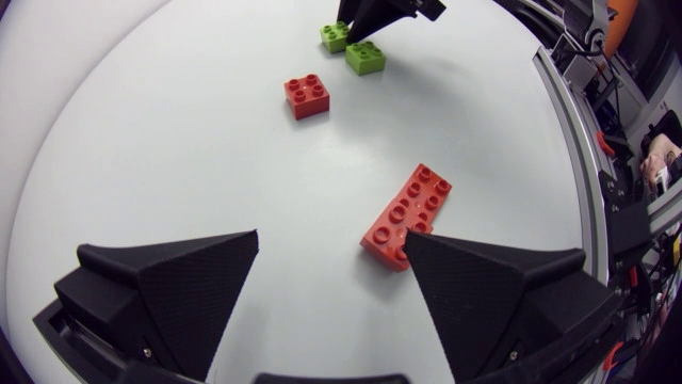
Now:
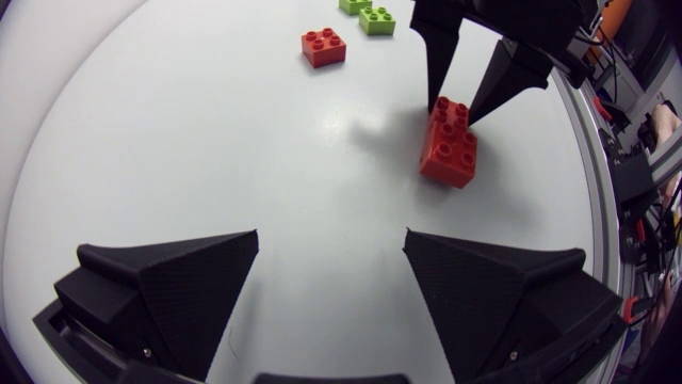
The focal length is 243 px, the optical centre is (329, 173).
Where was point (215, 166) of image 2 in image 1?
[201, 226]
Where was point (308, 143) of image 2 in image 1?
[287, 207]
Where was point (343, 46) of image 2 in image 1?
[326, 96]
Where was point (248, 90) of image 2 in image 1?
[232, 143]
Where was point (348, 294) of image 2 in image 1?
[319, 351]
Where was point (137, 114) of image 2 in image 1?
[130, 158]
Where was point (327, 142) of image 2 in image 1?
[305, 206]
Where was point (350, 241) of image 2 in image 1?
[322, 305]
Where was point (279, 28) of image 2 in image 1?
[266, 67]
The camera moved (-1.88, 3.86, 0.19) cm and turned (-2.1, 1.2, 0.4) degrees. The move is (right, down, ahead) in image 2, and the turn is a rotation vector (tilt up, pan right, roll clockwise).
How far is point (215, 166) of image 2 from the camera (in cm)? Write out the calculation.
Match in image 1: (201, 226)
Lens distortion: too large to triangulate
Estimated depth: about 15.6 cm
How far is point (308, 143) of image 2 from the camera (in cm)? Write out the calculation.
Match in image 1: (287, 207)
Lens distortion: small
With the camera's turn undone = (287, 207) rotated by (2.1, -1.2, -0.4) degrees = (282, 198)
Disparity in y = 198 - 143 = 55 px
Pixels from centre = 198 - 173 = 25 px
Depth = (focal length * move down - pixels from centre * move ahead) / disparity = (243 * 3.86 - 25 * 0.19) / 55 = (937.98 - 4.75) / 55 = 933.23 / 55 = 17.0 cm
